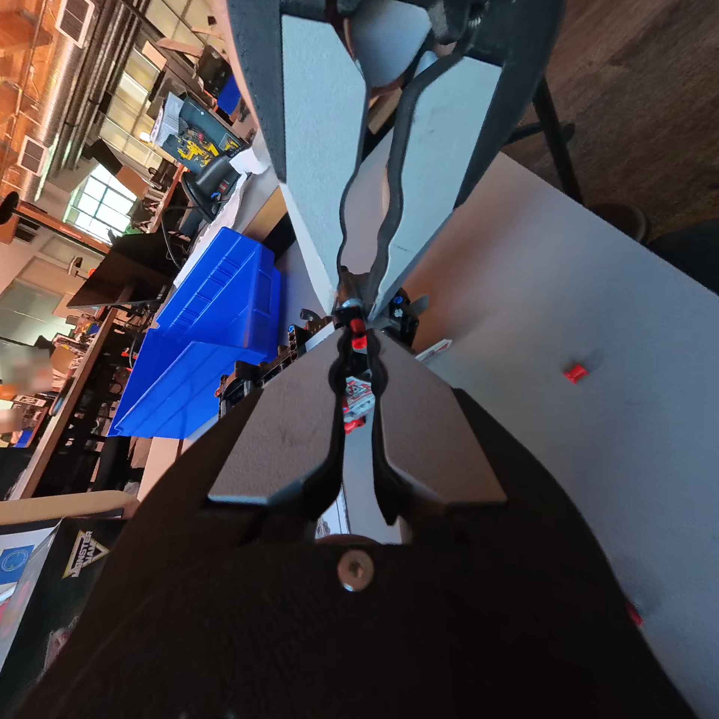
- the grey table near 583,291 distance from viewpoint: 0.167 m
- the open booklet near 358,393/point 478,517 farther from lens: the open booklet near 358,393
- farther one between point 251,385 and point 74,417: point 74,417
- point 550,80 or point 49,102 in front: point 550,80
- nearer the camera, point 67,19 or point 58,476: point 58,476
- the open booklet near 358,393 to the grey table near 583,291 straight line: 0.137 m
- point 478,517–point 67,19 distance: 7.505 m
